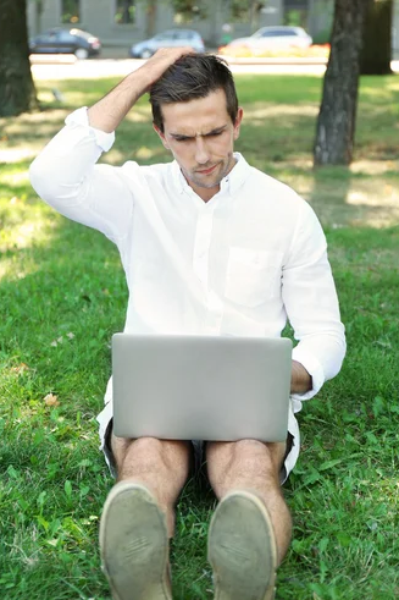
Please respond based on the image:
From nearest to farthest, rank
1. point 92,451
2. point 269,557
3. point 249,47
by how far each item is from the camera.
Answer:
point 269,557 < point 92,451 < point 249,47

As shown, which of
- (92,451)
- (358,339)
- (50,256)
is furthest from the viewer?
(50,256)

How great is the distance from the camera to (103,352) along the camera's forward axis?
189 inches

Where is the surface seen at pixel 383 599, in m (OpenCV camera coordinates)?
(0.49, 0.79, 2.68)

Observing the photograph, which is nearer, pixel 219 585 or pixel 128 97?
pixel 219 585

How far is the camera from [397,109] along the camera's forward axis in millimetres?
15253

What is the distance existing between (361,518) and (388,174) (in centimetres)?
741

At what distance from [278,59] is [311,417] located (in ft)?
92.7

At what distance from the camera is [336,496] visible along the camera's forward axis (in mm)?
3333

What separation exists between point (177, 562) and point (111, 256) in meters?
3.85

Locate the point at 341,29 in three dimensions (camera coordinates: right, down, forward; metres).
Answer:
(1.42, -2.71, 10.25)

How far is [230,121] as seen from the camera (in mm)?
3203

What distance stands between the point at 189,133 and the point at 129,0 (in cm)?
5062

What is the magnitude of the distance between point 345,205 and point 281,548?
6206mm

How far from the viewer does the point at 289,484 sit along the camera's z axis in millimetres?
3491

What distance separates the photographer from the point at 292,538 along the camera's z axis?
3.09 meters

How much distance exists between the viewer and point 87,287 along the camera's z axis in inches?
229

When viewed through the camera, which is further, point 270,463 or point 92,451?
point 92,451

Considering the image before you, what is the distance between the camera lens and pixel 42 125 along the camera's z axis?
12711mm

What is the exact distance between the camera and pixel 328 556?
2.94 meters

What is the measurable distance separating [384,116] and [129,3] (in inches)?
1553

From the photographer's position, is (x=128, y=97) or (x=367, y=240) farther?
(x=367, y=240)

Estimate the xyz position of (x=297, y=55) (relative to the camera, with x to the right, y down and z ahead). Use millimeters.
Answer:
(3172, -7930, 33112)
